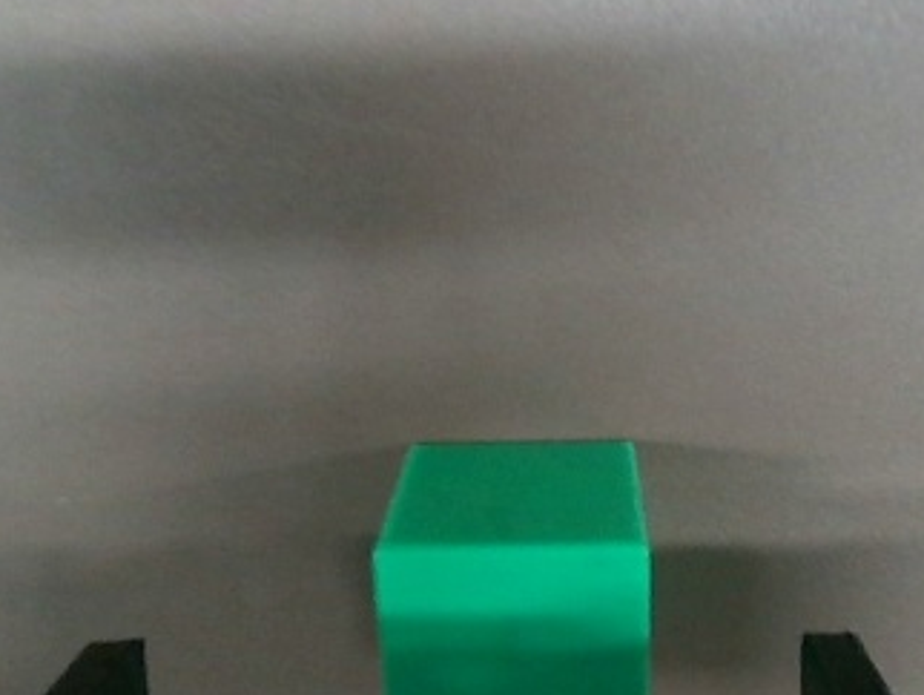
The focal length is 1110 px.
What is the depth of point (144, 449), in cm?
16.9
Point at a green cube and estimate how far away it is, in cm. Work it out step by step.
Location: (515, 555)
Edges: (380, 613), (649, 613)
Apparent size = 649 - 380 = 269 px
True size ≈ 3.4 cm
Depth = focal length · true size / apparent size = 1110 · 3.4 / 269 = 14.0 cm
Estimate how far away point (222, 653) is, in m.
0.177
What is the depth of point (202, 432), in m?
0.168
